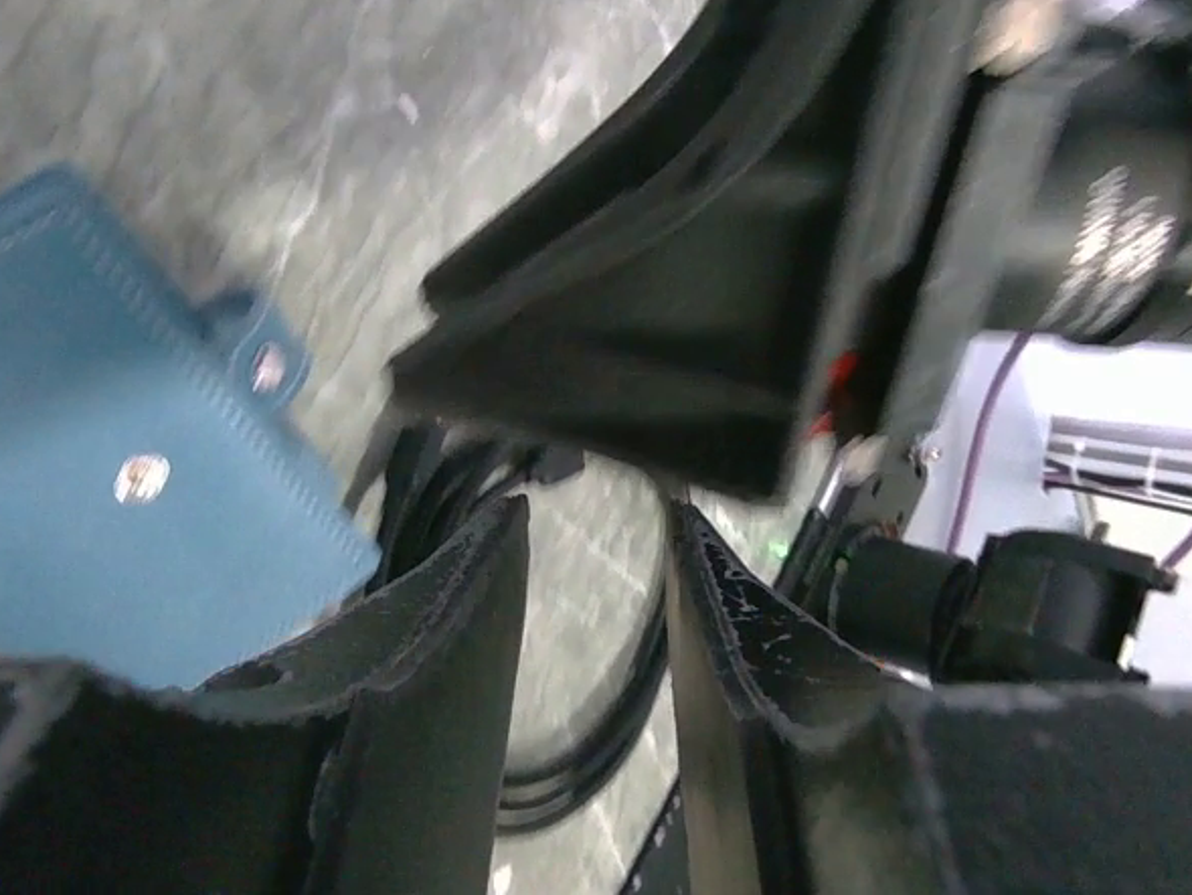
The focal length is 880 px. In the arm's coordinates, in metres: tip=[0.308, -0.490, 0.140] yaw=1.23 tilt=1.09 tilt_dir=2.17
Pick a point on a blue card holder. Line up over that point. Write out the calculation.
Blue card holder: pixel (41, 448)
Where the gripper would land: (268, 450)
Offset right in the image: about -0.058 m
Offset up in the image: about 0.008 m
Image right, in the arm's axes = (cos(yaw), sin(yaw)) = (cos(1.23), sin(1.23)) = (0.334, 0.942)
Image up, in the arm's axes = (-sin(yaw), cos(yaw)) = (-0.942, 0.334)
Move = offset right * image right + offset up * image up = -0.058 * (0.334, 0.942) + 0.008 * (-0.942, 0.334) = (-0.027, -0.052) m
New position = tip + move = (0.308, -0.490) + (-0.027, -0.052) = (0.281, -0.542) m
Distance to move = sqrt((-0.027)^2 + (-0.052)^2) = 0.059 m
Already lined up (within 0.02 m)? 0.059 >= 0.02, so no
